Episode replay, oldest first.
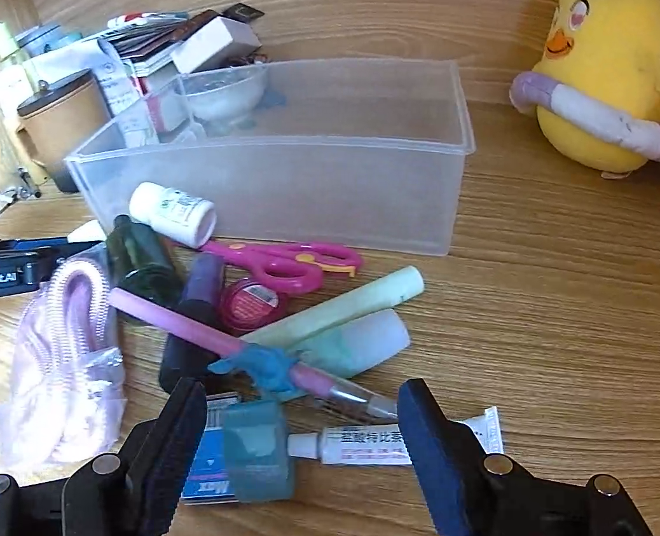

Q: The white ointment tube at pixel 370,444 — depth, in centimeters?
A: 13.7 centimetres
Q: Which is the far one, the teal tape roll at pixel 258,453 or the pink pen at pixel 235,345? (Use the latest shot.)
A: The pink pen
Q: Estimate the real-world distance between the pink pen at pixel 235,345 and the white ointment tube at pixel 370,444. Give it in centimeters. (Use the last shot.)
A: 6.8 centimetres
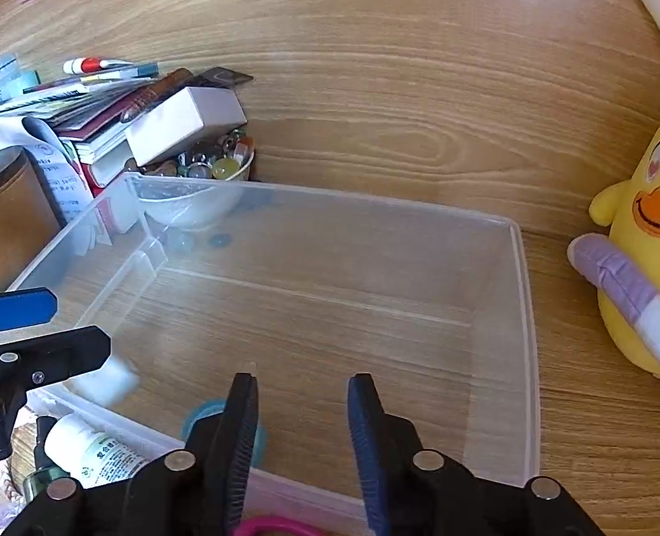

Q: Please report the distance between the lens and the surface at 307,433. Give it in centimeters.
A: 19.1 centimetres
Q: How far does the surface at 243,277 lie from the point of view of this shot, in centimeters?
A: 27.5 centimetres
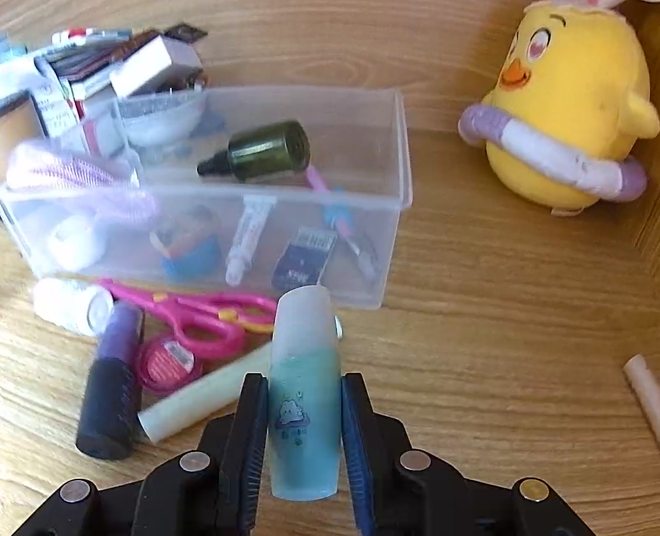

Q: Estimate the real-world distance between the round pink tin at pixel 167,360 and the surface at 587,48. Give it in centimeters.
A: 32.4 centimetres
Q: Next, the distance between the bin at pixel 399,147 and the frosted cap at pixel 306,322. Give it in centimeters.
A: 12.2 centimetres
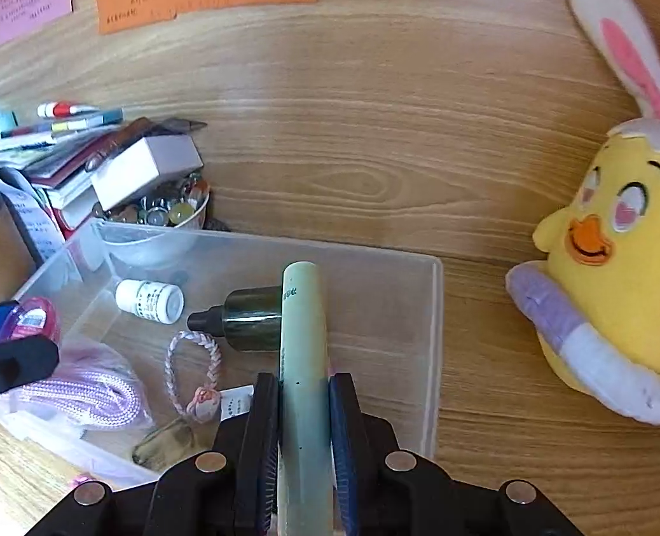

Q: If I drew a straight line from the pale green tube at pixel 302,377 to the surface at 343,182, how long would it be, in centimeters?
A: 23.8 centimetres
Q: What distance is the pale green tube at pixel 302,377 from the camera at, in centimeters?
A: 11.7 centimetres
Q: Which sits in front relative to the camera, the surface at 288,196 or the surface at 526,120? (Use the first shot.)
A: The surface at 288,196
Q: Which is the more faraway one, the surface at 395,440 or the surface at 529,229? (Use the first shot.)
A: The surface at 529,229
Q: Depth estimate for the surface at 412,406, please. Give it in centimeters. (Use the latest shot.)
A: 22.9 centimetres
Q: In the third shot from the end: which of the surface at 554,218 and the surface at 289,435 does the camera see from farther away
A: The surface at 554,218
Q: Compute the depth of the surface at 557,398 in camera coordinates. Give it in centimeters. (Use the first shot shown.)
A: 15.3 centimetres
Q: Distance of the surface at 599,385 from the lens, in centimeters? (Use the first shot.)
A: 15.3 centimetres
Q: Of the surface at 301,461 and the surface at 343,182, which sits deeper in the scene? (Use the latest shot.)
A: The surface at 343,182
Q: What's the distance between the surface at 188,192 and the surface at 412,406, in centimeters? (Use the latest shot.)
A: 24.8 centimetres
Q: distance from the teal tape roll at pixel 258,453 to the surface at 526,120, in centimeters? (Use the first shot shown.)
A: 39.6 centimetres
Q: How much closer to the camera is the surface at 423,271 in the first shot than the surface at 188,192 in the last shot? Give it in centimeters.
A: 10.3 centimetres
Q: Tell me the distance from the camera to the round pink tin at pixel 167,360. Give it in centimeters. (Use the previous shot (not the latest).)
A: 17.8 centimetres
